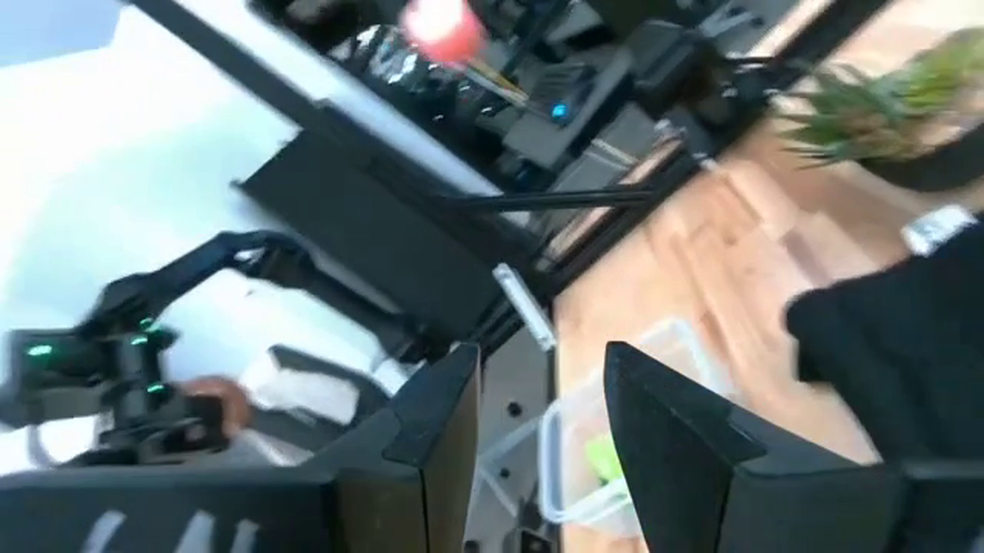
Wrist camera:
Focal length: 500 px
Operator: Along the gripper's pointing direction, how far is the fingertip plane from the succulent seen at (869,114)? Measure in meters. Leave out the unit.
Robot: 0.278
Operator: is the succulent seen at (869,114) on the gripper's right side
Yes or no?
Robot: yes
